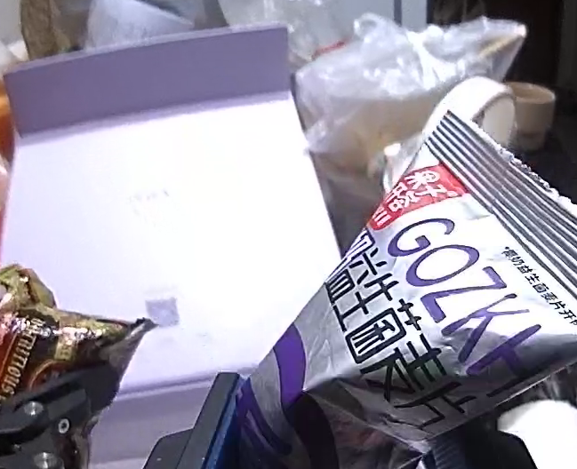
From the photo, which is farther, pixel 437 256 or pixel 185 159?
pixel 185 159

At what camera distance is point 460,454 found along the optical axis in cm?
8.9

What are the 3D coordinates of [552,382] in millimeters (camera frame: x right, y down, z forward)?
(180, 102, 335)

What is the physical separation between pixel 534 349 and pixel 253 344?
0.804 feet

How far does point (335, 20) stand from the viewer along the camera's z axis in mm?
672

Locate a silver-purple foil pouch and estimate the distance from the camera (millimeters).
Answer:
(421, 337), 76 millimeters

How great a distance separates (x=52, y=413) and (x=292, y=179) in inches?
9.56

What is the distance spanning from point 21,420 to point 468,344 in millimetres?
135

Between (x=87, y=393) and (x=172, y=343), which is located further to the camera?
(x=172, y=343)

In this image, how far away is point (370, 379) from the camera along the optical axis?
0.078 meters

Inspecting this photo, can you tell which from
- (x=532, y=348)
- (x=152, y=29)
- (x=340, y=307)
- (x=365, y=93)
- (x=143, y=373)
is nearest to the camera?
(x=532, y=348)

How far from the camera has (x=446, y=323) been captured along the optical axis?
0.247 feet

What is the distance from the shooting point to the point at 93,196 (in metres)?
0.361

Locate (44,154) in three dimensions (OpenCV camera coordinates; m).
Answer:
(-0.187, -0.061, 0.385)

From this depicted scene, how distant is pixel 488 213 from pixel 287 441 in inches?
2.02

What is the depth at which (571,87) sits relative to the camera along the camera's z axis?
10.716 ft

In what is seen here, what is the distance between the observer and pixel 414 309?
0.081 metres

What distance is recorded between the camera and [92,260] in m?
0.332
